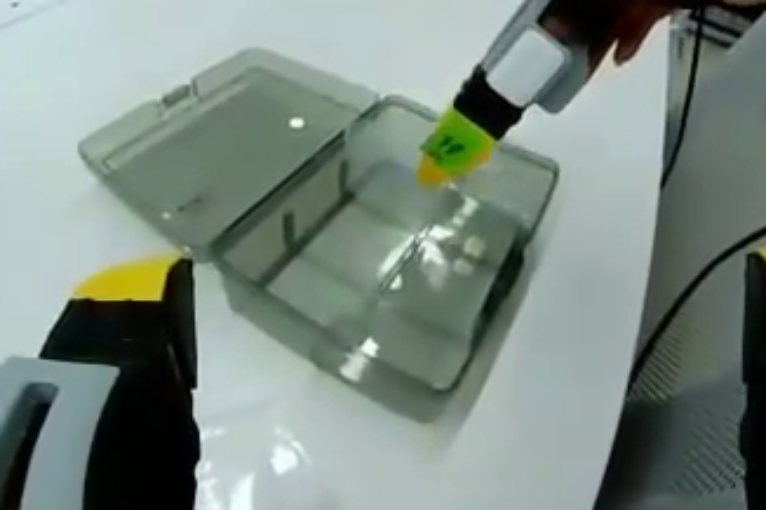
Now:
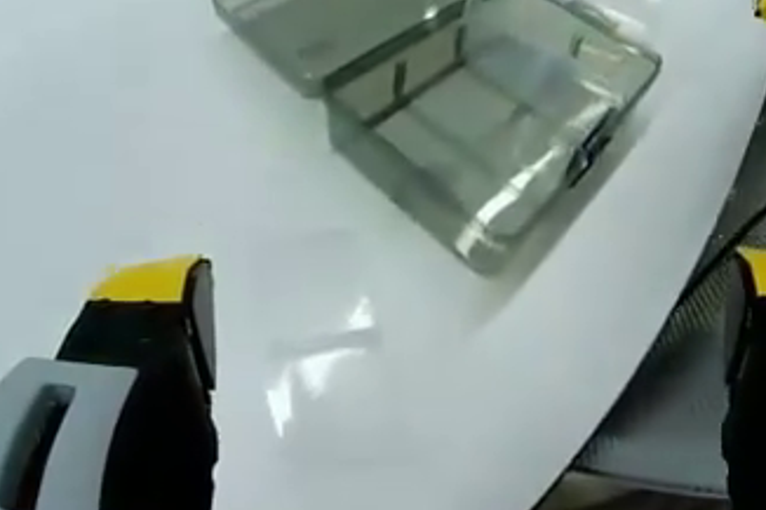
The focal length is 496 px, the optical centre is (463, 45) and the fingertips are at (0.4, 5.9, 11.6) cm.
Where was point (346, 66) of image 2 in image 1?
[234, 225]
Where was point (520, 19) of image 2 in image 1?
[404, 144]
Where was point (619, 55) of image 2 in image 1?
[514, 168]
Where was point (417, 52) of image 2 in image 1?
[302, 197]
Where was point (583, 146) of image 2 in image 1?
[501, 272]
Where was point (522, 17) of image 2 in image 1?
[406, 141]
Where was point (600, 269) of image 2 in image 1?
[539, 388]
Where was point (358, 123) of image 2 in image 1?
[251, 284]
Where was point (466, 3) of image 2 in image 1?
[345, 135]
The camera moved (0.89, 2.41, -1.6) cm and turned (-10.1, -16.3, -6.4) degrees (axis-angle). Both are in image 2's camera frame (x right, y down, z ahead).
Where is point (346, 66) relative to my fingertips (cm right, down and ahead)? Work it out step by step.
Match in image 1: (234, 225)
Lens distortion: too large to triangulate
Depth by eye ≈ 23.9 cm
Right of the camera ≈ -5.8 cm
Down from the camera ≈ 1.1 cm
From the fingertips = (right, down, depth) - fingertips = (-5.8, 1.1, 23.9) - (0.4, 5.9, 11.6) = (-6.2, -4.8, 12.3) cm
Is that point where the fingertips would close? no
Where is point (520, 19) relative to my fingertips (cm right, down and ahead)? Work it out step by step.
Match in image 1: (404, 144)
Lens distortion: small
With the camera's turn undone = (404, 144) rotated by (10.1, 16.3, 6.4) degrees = (540, 56)
Parallax in y = 56 - 19 = 37 px
Pixels from centre = 56 - 45 = 11 px
Depth = (focal length · move down - pixels from centre · move ahead) / parallax = (496 · 2.41 - 11 · (-1.6)) / 37 = (1195.36 - (-17.6)) / 37 = 1212.96 / 37 = 32.8 cm
Right of the camera = (x - centre x) · depth / focal length = (520 - 463) · 32.8 / 496 = 3.8 cm
Down from the camera = (y - centre y) · depth / focal length = (19 - 45) · 32.8 / 496 = -1.7 cm
From the fingertips = (right, down, depth) - fingertips = (3.8, -1.7, 32.8) - (0.4, 5.9, 11.6) = (3.4, -7.6, 21.2) cm
Is that point where the fingertips would close? no
